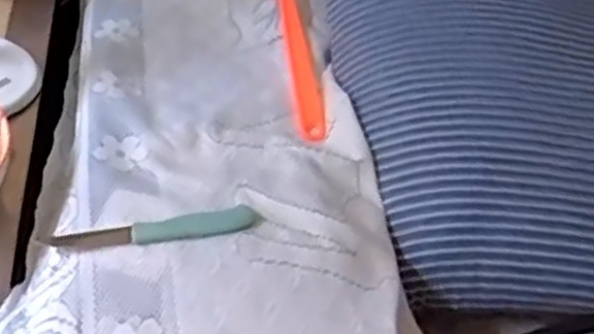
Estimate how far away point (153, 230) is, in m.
0.487
